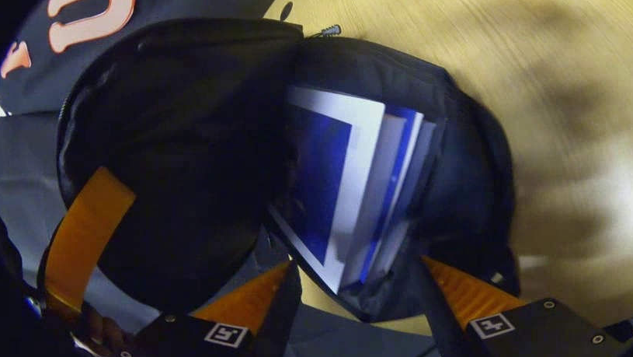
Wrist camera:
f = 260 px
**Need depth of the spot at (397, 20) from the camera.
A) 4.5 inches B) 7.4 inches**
B

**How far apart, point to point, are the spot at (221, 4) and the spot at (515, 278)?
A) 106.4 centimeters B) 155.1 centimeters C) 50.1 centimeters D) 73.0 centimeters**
D

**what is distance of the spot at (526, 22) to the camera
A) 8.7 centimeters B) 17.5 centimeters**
A

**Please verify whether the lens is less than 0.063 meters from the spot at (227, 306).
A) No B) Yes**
A

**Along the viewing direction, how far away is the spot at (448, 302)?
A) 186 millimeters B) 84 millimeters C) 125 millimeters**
B

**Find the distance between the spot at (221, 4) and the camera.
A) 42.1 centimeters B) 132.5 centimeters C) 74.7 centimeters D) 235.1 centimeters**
A

